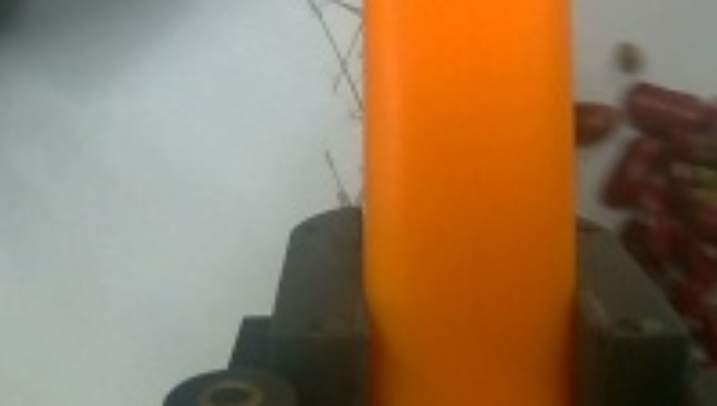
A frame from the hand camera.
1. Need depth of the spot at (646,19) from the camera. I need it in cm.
Looks like 15.9 centimeters.
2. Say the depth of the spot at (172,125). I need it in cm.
21.8 centimeters.
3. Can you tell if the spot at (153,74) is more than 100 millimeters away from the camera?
yes
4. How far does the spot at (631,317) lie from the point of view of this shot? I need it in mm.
The depth is 76 millimeters.
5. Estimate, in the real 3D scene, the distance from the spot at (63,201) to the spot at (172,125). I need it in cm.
Just about 4.5 centimeters.
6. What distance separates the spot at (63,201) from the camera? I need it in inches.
Depth: 9.2 inches.
